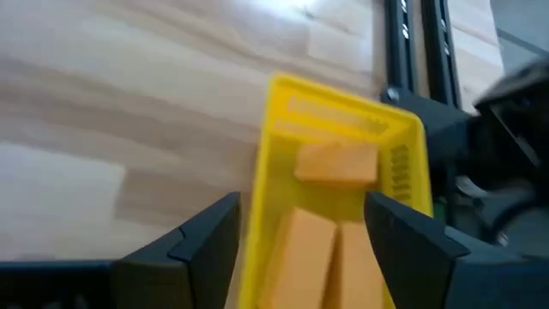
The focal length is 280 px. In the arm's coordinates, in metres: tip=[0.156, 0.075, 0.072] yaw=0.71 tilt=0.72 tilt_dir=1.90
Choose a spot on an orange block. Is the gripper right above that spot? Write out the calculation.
Orange block: at (338, 163)
Going straight down, the gripper lands at: (252, 218)
Error right in the picture ≈ 0.057 m
Error up in the picture ≈ 0.040 m
Picture right, in the arm's axes = (cos(yaw), sin(yaw)) = (cos(0.71), sin(0.71)) = (0.758, 0.652)
Picture up, in the arm's axes = (-sin(yaw), cos(yaw)) = (-0.652, 0.758)
Move = error right × picture right + error up × picture up = 0.057 × (0.758, 0.652) + 0.040 × (-0.652, 0.758) = (0.017, 0.067) m
Goal = tip + move = (0.156, 0.075) + (0.017, 0.067) = (0.173, 0.142) m
Distance to move = √(0.017² + 0.067²) = 0.069 m
Lined up (within 0.02 m)? 0.069 ≥ 0.02, so no
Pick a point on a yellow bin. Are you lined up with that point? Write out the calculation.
Yellow bin: at (315, 114)
Going straight down, the gripper lands at: (252, 218)
Error right in the picture ≈ 0.034 m
Error up in the picture ≈ 0.069 m
Picture right, in the arm's axes = (cos(yaw), sin(yaw)) = (cos(0.71), sin(0.71)) = (0.758, 0.652)
Picture up, in the arm's axes = (-sin(yaw), cos(yaw)) = (-0.652, 0.758)
Move = error right × picture right + error up × picture up = 0.034 × (0.758, 0.652) + 0.069 × (-0.652, 0.758) = (-0.019, 0.074) m
Goal = tip + move = (0.156, 0.075) + (-0.019, 0.074) = (0.137, 0.149) m
Distance to move = √((-0.019)² + 0.074²) = 0.076 m
Lined up (within 0.02 m)? 0.076 ≥ 0.02, so no
